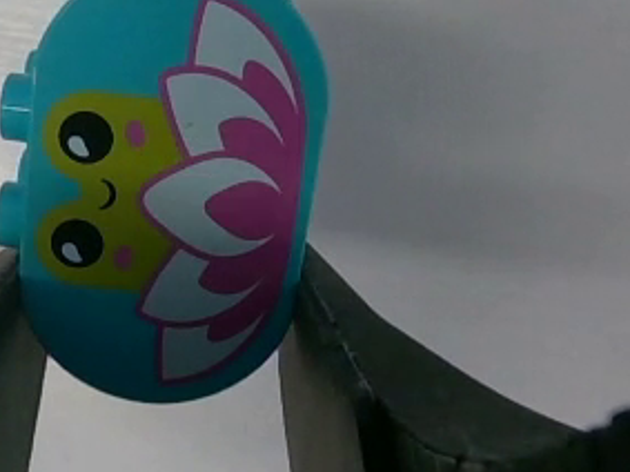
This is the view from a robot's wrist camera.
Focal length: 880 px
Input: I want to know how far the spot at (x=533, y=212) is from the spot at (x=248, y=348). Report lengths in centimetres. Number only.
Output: 12.2
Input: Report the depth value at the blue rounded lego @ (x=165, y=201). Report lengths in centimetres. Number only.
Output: 11.6
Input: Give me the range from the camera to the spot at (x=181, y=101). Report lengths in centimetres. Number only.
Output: 11.3
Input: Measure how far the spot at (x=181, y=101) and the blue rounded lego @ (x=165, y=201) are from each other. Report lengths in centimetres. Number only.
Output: 1.4
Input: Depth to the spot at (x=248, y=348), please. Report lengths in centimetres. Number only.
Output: 12.6
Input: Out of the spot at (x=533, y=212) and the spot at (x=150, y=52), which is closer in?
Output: spot at (x=150, y=52)
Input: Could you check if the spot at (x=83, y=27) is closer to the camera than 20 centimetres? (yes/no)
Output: Yes
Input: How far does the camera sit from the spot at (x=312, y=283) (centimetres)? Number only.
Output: 12.1
